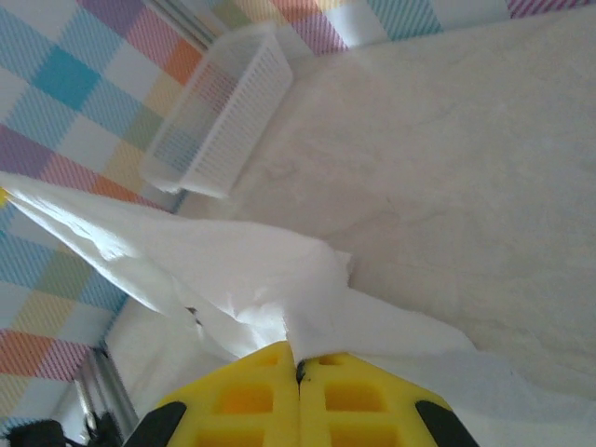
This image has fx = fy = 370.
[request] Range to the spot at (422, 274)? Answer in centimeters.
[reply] about 36.1 centimeters
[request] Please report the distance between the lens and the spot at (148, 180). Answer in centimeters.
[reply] about 69.6 centimeters
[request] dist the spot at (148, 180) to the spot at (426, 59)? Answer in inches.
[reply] about 20.5 inches
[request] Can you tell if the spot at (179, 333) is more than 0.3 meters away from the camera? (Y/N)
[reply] Y
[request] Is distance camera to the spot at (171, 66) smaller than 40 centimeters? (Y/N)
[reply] N
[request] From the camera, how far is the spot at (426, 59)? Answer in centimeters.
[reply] about 48.6 centimeters
